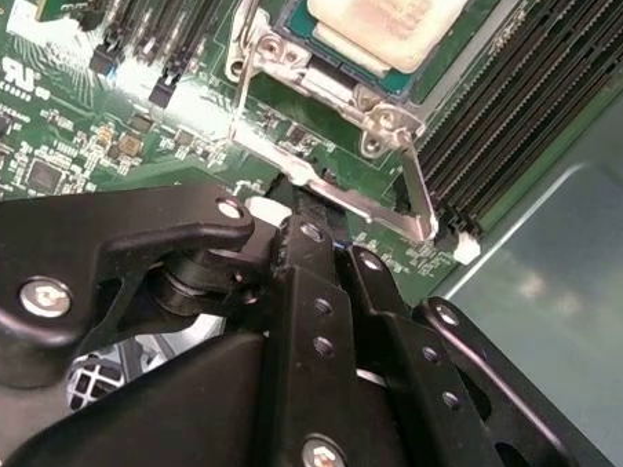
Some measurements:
**Question:** Depth check: is pixel (252,256) in front of pixel (21,429) from the camera's point of view? Return a boolean.
**Answer:** False

**Question:** How far away does pixel (568,126) sit from the point where this was shot? (in mm)
**Answer:** 202 millimeters.

**Question:** Straight-line distance, pixel (21,429) to pixel (252,256)? (in mm)
**Answer:** 59 millimeters.

**Question:** How far does pixel (518,216) sit from pixel (105,143)? (in mm)
**Answer:** 159 millimeters.

**Question:** Work out how far pixel (105,143) is from the camera's viewpoint. (in mm)
**Answer:** 195 millimeters.

